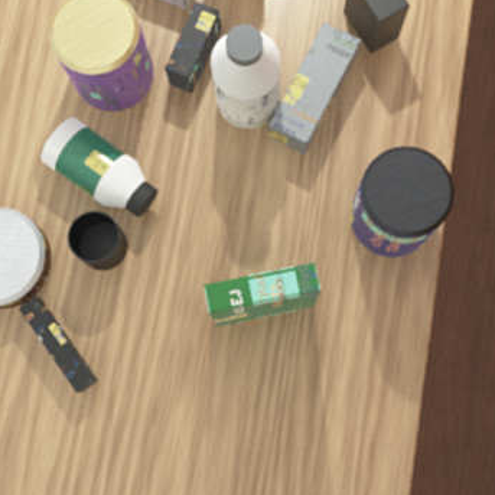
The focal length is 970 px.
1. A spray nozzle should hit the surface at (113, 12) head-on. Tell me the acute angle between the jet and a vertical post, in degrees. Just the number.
0
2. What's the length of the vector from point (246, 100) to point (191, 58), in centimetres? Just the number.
8
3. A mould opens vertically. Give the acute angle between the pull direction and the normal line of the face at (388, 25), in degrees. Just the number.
89
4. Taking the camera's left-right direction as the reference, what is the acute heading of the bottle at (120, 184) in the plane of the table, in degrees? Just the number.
36
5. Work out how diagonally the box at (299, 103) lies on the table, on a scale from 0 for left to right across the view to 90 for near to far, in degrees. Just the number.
63
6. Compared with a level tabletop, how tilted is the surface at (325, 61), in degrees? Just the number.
0
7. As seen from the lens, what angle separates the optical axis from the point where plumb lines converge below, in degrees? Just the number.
9
